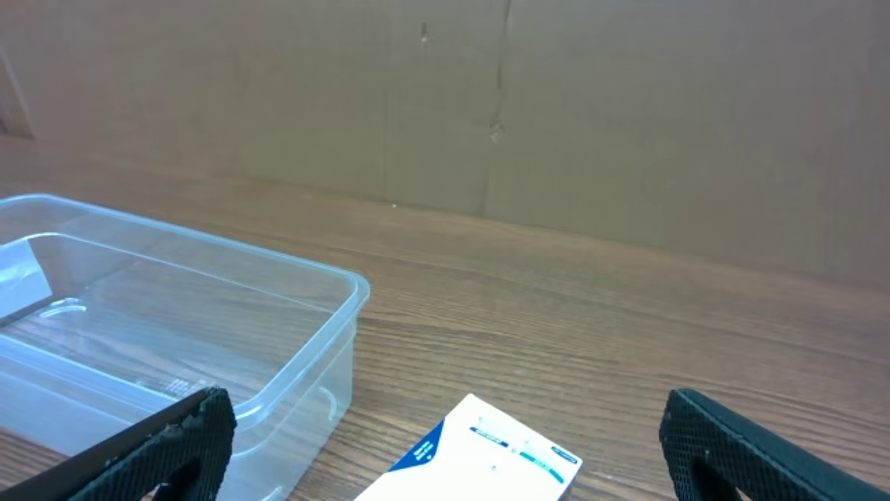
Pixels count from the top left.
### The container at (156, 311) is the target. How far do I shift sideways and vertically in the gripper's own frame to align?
It's 245 mm to the left and 136 mm down.

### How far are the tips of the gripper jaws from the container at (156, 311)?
Around 377 mm, I'd say.

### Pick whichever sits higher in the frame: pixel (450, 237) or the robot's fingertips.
In the frame, pixel (450, 237) appears higher than the robot's fingertips.

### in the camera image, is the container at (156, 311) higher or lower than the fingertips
The container at (156, 311) is higher in the camera image.

